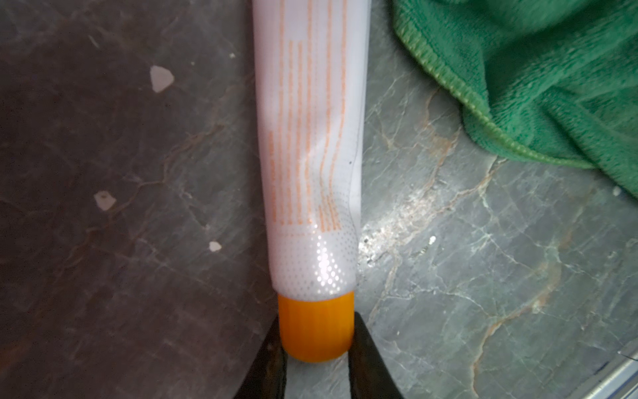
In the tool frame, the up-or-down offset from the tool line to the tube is 4in up.
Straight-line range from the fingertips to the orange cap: 1in.
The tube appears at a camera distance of 3in.
